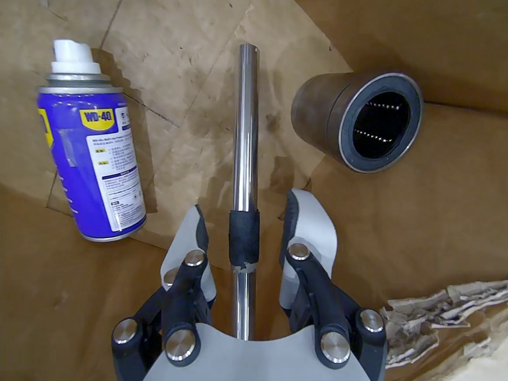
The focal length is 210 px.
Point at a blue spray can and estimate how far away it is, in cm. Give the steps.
Position in the image: (93, 153)
Opposite edges: (63, 39), (120, 239)
Size in pixels = sqrt((120 - 63)^2 + (239 - 39)^2) = 208 px
Physical size ≈ 11.9 cm
Distance from the camera = focal length * physical size / size in pixels = 210 * 11.9 / 208 = 12.0 cm
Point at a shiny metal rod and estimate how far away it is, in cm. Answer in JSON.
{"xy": [244, 131], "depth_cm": 10.3}
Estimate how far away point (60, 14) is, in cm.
10.9
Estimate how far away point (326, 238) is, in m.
0.088
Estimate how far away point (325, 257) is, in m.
0.085
